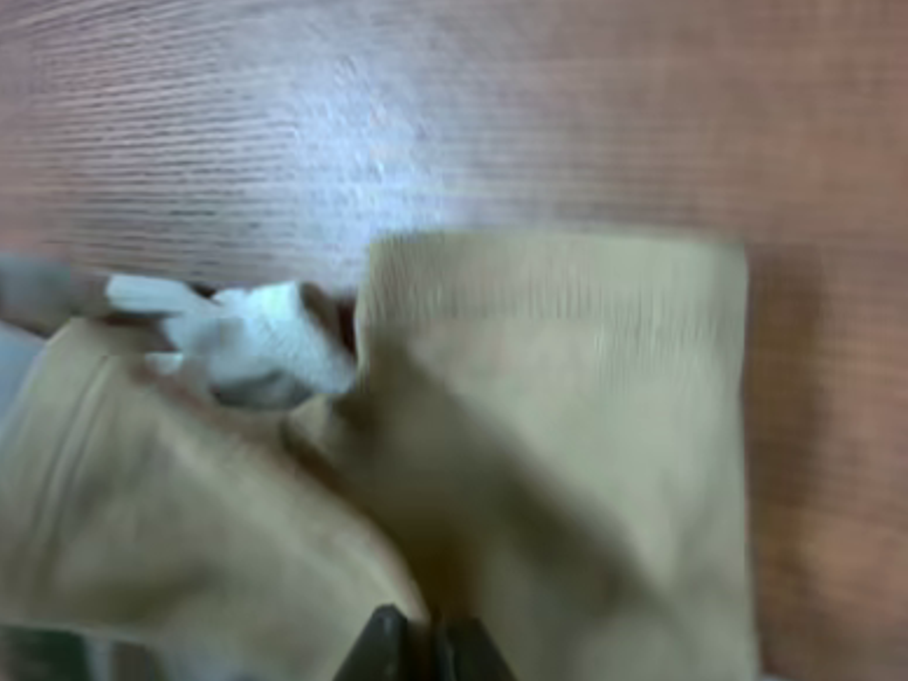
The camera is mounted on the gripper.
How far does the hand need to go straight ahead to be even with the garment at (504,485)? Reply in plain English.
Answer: Looking down the gripper's axis, the fingertips are behind the garment at (504,485) by 3.5 cm.
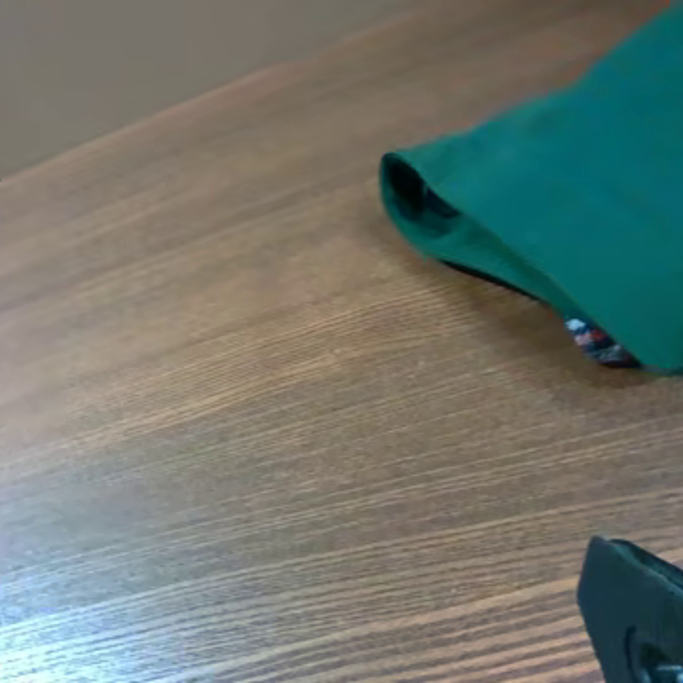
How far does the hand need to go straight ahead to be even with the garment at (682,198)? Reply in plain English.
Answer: Looking down the gripper's axis, the fingertips are behind the garment at (682,198) by 15.3 cm.
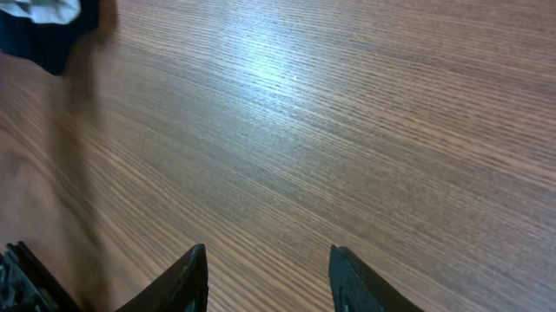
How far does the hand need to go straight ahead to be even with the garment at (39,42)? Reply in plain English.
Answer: Looking down the gripper's axis, the fingertips are behind the garment at (39,42) by 31.8 cm.
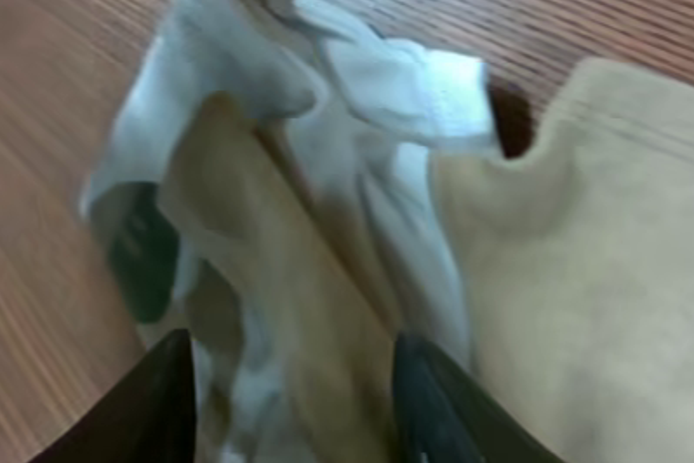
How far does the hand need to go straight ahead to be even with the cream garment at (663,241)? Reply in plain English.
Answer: Looking down the gripper's axis, the fingertips are behind the cream garment at (663,241) by 2.3 cm.
